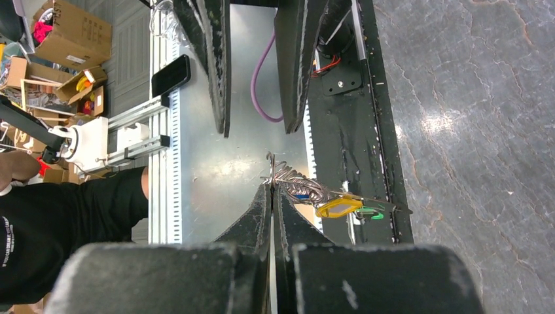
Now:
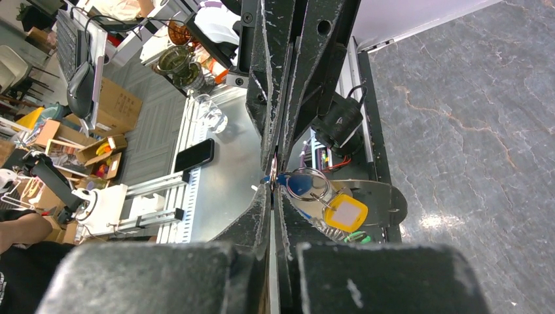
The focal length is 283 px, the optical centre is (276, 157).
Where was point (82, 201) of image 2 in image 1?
[64, 139]
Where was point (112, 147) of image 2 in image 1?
[91, 81]
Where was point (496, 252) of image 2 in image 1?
[498, 143]
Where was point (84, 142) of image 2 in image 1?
[60, 79]
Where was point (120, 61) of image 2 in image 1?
out of view
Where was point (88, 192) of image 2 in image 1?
[66, 129]
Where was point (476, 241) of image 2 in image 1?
[477, 135]
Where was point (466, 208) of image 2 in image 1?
[470, 99]
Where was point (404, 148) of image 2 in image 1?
[402, 38]
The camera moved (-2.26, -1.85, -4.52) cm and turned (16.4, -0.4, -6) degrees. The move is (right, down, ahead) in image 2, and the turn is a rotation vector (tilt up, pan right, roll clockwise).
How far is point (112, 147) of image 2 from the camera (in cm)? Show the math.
In image 1: (91, 81)
Lens distortion: small
Corrected for the turn = (91, 81) rotated by (-16.4, 0.4, 6) degrees = (106, 146)
Shift in x = 106 − 112 = -6 px, too small to triangulate
Estimated depth ≈ 251.2 cm
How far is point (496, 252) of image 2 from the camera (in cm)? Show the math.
In image 1: (498, 143)
Lens distortion: small
Corrected for the turn = (498, 143) rotated by (-16.4, 0.4, 6) degrees = (506, 250)
Shift in x = 506 − 496 = 10 px
Pixels from centre = 506 − 276 = 230 px
Depth = (focal length × move right − pixels from centre × move ahead) / shift = (283 × (-2.26) − 230 × (-4.52)) / 10 = (-639.58 − (-1039.6)) / 10 = 400.02 / 10 = 40.0 cm
